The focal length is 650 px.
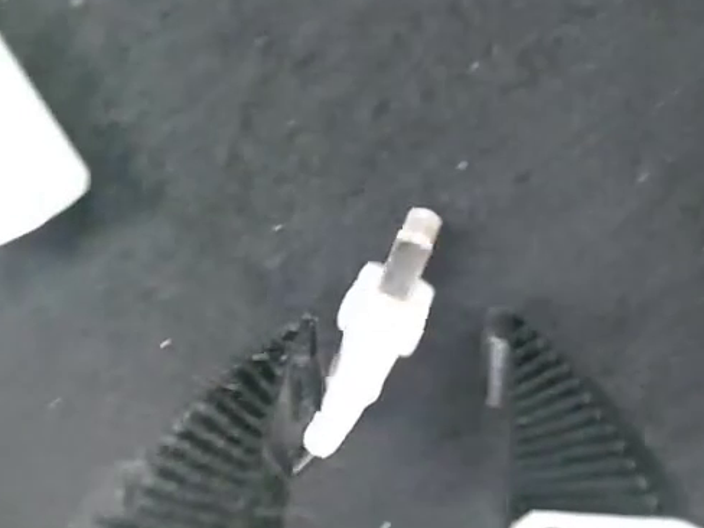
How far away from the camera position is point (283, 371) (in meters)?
0.11

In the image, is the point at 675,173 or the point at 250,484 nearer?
the point at 250,484

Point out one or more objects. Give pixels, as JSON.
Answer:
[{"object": "small white plug", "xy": [370, 339]}]

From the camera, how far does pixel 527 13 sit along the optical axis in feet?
0.35

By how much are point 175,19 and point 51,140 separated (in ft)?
0.10

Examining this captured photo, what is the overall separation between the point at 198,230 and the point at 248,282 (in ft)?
0.04

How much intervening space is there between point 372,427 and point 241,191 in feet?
0.20

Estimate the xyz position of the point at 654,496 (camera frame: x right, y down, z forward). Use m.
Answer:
(0.040, 0.031, 0.086)

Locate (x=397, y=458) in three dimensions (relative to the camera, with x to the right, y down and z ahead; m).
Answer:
(0.010, 0.043, 0.148)

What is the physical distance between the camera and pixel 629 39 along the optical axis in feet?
0.36

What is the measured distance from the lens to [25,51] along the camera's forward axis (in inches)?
4.30

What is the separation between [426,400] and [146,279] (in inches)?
2.47

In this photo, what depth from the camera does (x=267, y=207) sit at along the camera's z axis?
12.2cm

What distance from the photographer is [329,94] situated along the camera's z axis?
11.3 centimetres

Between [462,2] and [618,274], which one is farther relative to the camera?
[618,274]

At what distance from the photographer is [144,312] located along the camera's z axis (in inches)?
5.13

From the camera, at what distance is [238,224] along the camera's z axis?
0.403 ft
